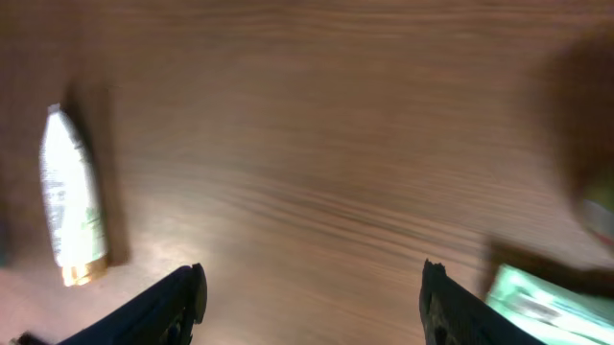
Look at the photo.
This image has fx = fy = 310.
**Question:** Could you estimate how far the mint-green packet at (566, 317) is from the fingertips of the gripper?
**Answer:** 20.0cm from the fingertips.

